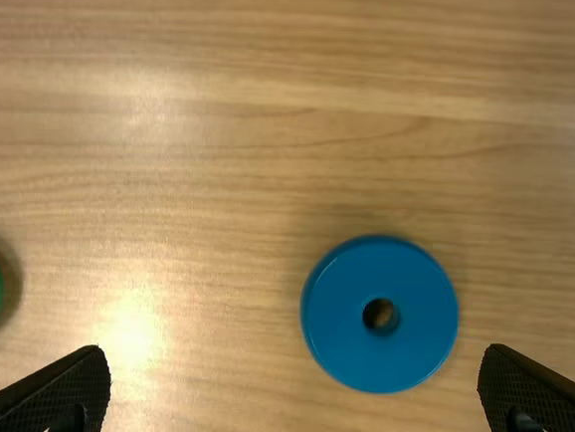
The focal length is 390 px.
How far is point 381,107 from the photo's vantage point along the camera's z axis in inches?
7.19

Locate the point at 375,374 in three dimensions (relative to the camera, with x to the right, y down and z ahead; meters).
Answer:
(0.036, 0.066, 0.157)

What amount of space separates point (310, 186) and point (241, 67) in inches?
2.63

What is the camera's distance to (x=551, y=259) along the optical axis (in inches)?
6.87

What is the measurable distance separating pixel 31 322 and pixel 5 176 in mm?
73

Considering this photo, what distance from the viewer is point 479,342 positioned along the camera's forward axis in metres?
0.174

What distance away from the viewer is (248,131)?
18.5cm

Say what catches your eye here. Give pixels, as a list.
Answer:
- dark blue ring (379, 345)

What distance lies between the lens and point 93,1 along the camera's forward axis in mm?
193

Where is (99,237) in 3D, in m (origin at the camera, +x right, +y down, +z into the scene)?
(-0.091, 0.010, 0.187)

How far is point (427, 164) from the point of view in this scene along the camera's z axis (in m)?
0.180

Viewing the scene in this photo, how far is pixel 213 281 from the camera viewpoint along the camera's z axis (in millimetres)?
182

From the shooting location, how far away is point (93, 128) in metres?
0.190

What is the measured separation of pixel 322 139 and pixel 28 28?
0.157m
